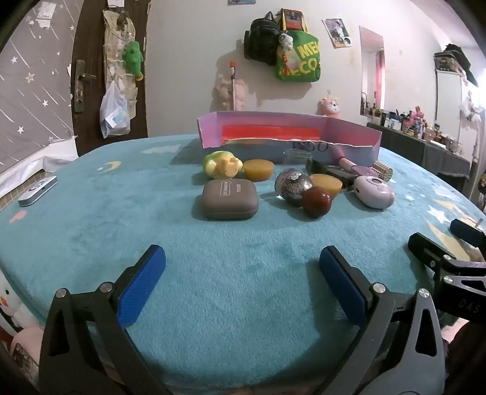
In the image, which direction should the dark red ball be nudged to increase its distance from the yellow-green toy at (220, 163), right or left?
right
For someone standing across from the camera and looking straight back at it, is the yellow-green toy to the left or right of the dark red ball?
right
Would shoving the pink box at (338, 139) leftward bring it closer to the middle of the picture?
yes
